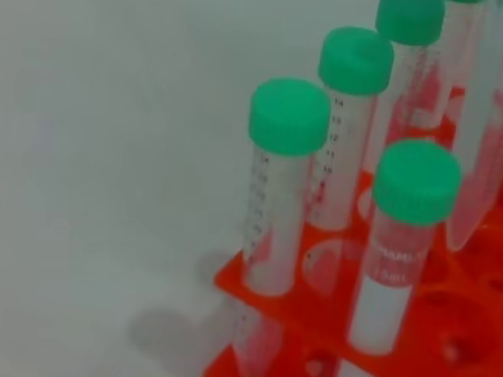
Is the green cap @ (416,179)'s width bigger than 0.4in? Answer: Yes
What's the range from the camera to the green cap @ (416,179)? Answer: 9in
